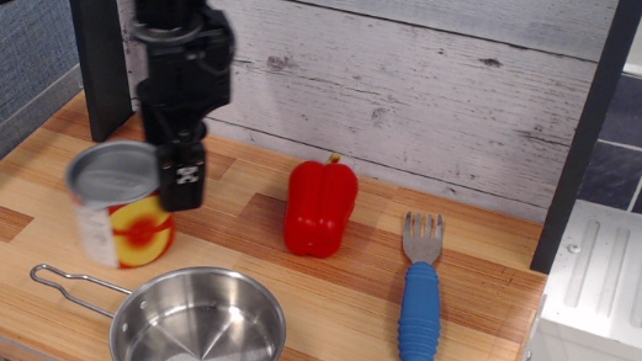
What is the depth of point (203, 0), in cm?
40.4
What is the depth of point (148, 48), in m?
0.419
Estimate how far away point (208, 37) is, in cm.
41.3
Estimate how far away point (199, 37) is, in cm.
41.2
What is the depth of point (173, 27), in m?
0.405
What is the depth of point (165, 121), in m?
0.425
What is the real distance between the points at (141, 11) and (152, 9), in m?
0.007
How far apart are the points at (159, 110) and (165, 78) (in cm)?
1.9
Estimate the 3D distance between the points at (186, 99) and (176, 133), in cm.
3.2
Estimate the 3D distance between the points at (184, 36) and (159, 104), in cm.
4.5
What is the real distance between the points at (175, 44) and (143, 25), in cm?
2.0
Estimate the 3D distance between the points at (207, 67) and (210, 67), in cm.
0.1
